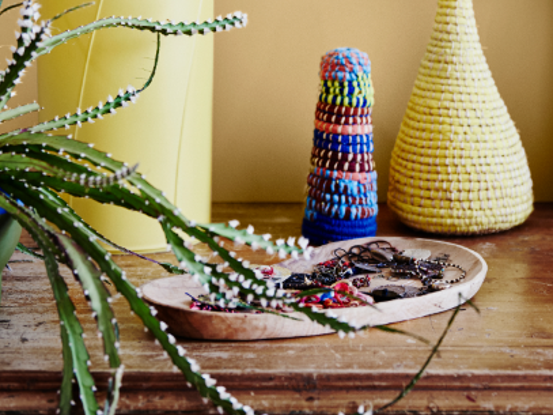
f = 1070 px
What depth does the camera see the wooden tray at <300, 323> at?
0.82m
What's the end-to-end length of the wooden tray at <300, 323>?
0.25m
